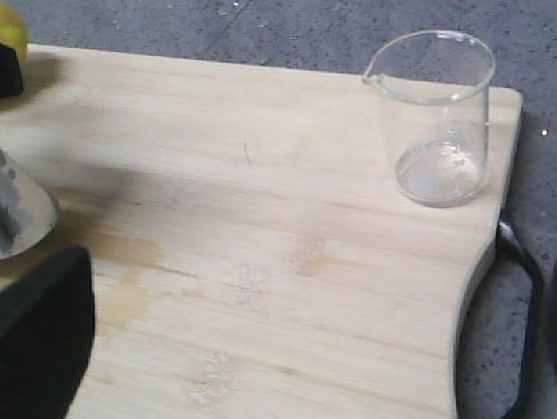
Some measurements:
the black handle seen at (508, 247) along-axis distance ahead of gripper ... 13cm.
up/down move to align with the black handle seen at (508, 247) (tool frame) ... 7cm down.
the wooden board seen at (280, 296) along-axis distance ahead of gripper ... 11cm.
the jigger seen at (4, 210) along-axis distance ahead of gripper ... 14cm.
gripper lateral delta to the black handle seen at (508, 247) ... 7cm right.
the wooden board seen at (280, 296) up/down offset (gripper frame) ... 8cm down.
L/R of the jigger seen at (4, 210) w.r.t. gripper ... Left.
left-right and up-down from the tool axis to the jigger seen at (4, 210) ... 13cm left, then 6cm down.
